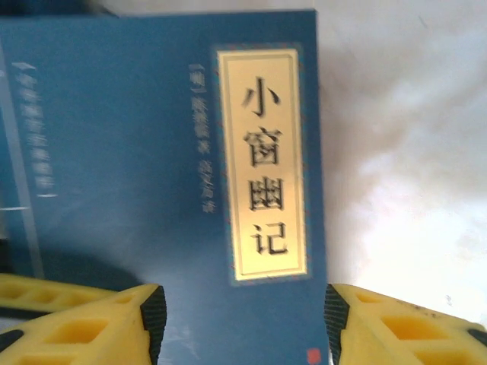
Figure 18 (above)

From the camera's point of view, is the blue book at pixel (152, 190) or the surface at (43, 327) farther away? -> the blue book at pixel (152, 190)
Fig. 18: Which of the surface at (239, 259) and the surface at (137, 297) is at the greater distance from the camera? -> the surface at (239, 259)
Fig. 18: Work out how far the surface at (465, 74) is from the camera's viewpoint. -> ~12.0 centimetres
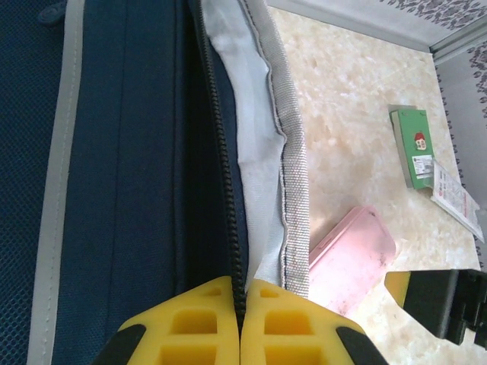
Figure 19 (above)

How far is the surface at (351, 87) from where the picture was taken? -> ~51.2 centimetres
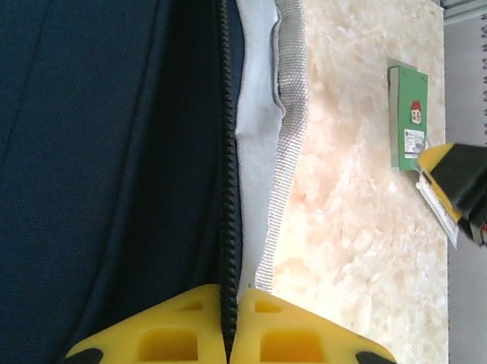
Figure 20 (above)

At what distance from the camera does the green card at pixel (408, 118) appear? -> ~58.1 centimetres
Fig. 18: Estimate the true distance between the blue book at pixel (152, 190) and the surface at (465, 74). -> ~13.3 centimetres
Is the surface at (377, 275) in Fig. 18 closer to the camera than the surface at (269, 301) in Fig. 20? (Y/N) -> N
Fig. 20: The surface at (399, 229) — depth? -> ~58.4 centimetres
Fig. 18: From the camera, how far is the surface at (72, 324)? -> ~7.0 centimetres
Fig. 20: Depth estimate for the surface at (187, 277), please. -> ~9.9 centimetres
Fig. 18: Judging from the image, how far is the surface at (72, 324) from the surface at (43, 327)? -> ~0.6 centimetres
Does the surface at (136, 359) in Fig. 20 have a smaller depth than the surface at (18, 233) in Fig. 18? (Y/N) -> Y
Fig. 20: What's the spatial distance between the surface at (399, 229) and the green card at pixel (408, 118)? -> ~16.0 centimetres
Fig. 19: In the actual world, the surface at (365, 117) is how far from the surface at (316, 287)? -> ~30.9 centimetres
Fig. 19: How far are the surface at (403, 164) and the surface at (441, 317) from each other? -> ~34.7 centimetres
